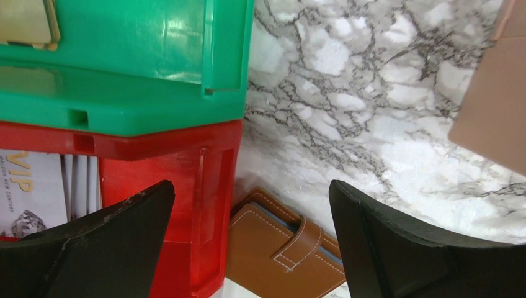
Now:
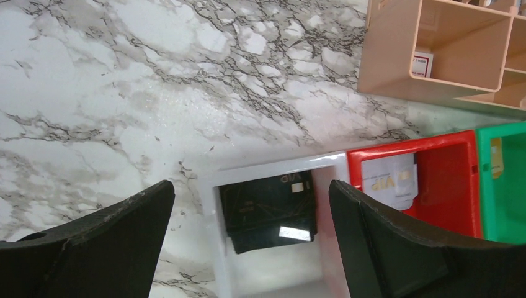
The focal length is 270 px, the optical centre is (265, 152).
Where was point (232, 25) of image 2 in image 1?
[294, 24]
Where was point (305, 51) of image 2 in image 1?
[411, 68]
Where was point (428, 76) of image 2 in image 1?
out of view
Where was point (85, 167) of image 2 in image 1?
hidden
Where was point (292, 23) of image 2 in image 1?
[398, 19]
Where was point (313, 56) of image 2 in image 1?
[423, 76]
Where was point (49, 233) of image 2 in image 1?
on the gripper
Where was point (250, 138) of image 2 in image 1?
[308, 196]
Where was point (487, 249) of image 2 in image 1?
on the gripper
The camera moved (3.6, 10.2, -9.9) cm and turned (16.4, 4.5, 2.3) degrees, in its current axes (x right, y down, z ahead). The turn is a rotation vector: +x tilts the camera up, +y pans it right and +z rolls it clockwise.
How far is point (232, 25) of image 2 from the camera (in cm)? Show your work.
Same point in image 1: (294, 24)
Lens distortion: small
Corrected for the turn = (294, 24) rotated by (-16.4, -4.5, -2.3) degrees = (268, 109)
Disparity in y = 109 − 25 = 84 px
Pixels from centre = 109 − 152 = -43 px
Depth = (focal length × move down − pixels from centre × move ahead) / disparity = (270 × 10.2 − (-43) × (-9.9)) / 84 = (2754 − 425.7) / 84 = 2328.3 / 84 = 27.7 cm
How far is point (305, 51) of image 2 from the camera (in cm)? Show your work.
Same point in image 1: (411, 68)
Lens distortion: small
Corrected for the turn = (411, 68) rotated by (-16.4, -4.5, -2.3) degrees = (377, 145)
Disparity in y = 145 − 51 = 94 px
Pixels from centre = 145 − 152 = -7 px
Depth = (focal length × move down − pixels from centre × move ahead) / disparity = (270 × 10.2 − (-7) × (-9.9)) / 94 = (2754 − 69.3) / 94 = 2684.7 / 94 = 28.6 cm
